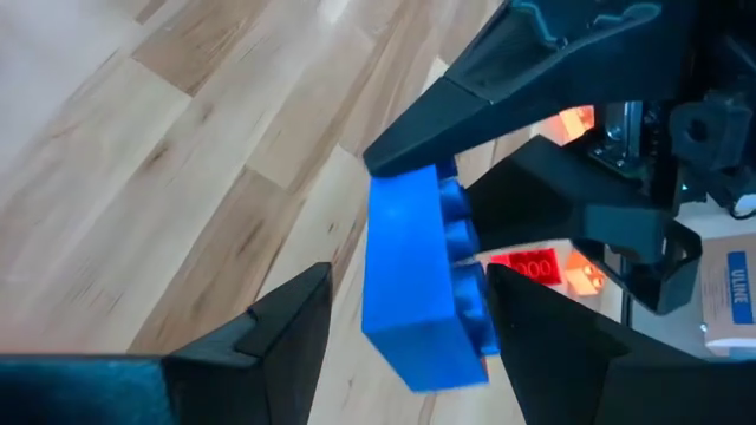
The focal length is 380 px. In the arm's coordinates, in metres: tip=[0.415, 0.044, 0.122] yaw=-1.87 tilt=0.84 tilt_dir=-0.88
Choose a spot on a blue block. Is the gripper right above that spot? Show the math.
Blue block: at (427, 319)
Where the gripper would land: (415, 282)
Offset right in the image ≈ -0.015 m, after correcting for the viewing angle (in raw pixels, the point is right of the landing spot)
Offset up in the image ≈ -0.012 m
Image right, in the arm's axes = (cos(yaw), sin(yaw)) = (cos(-1.87), sin(-1.87)) = (-0.295, -0.956)
Image up, in the arm's axes = (-sin(yaw), cos(yaw)) = (0.956, -0.295)
Move = offset right × image right + offset up × image up = -0.015 × (-0.295, -0.956) + (-0.012) × (0.956, -0.295) = (-0.007, 0.018) m
New position = tip + move = (0.415, 0.044) + (-0.007, 0.018) = (0.408, 0.062) m
Length of the move = √((-0.007)² + 0.018²) = 0.019 m
Lined up (within 0.02 m)? 0.019 < 0.02, so yes
